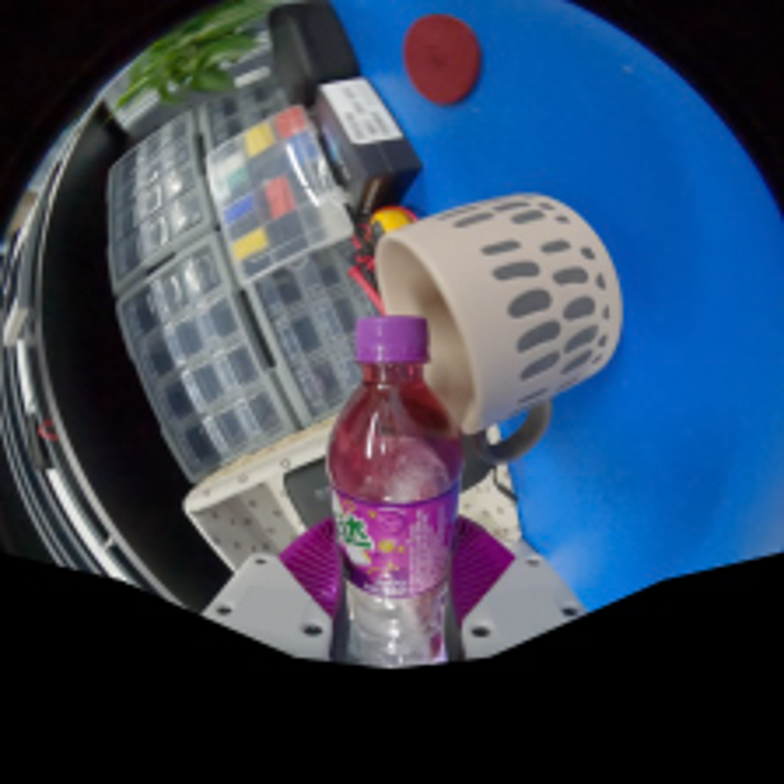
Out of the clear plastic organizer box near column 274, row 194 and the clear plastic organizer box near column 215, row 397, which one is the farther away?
The more distant is the clear plastic organizer box near column 215, row 397.

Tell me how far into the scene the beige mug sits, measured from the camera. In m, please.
Approximately 0.09 m.

